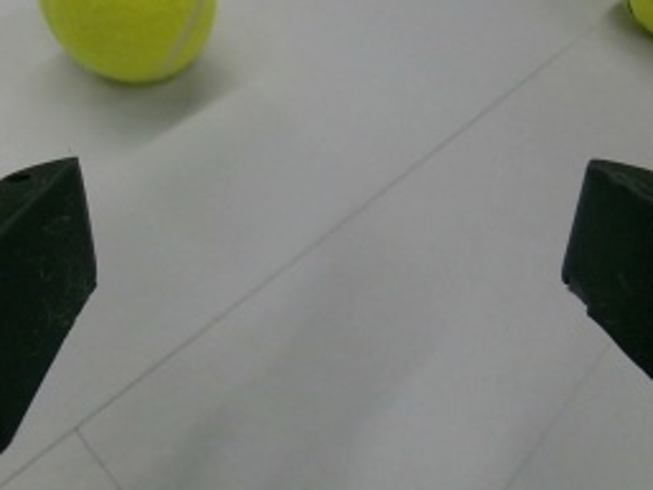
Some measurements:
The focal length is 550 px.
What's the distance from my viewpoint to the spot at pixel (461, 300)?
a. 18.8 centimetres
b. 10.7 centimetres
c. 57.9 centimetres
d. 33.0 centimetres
a
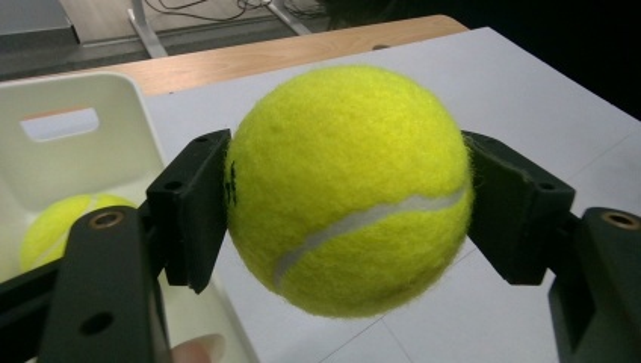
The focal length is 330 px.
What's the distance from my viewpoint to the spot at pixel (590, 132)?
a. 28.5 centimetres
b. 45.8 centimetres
b
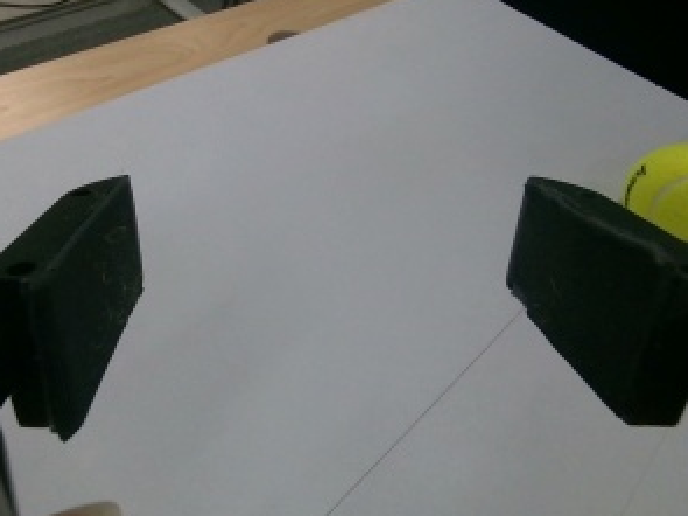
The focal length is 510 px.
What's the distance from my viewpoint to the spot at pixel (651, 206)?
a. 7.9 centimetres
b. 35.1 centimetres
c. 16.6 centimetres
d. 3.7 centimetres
b
